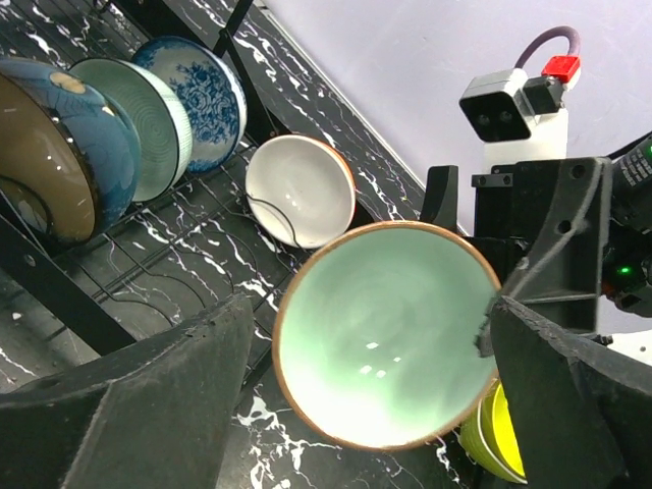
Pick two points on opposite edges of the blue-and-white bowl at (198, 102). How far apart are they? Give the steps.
Real size: about 12.2 cm
Edge pixels: (167, 35), (229, 158)
Size in pixels = sqrt((229 - 167)^2 + (158 - 35)^2) = 138 px
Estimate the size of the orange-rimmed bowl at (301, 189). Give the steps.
Real size: about 11.8 cm
Edge pixels: (301, 136), (301, 248)
Size in pixels = 248 - 136 = 112 px
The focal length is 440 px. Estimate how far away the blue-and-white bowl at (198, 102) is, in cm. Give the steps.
Distance = focal length * real size / size in pixels = 440 * 12.2 / 138 = 38.9 cm
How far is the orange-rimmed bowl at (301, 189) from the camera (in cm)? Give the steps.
Distance = focal length * real size / size in pixels = 440 * 11.8 / 112 = 46.4 cm
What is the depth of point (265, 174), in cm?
45.4
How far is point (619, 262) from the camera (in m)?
0.341
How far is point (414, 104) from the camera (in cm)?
76.7
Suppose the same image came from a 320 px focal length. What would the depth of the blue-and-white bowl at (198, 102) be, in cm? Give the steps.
Distance = focal length * real size / size in pixels = 320 * 12.2 / 138 = 28.3 cm
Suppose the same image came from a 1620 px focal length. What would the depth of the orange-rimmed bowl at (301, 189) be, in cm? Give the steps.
Distance = focal length * real size / size in pixels = 1620 * 11.8 / 112 = 170.7 cm
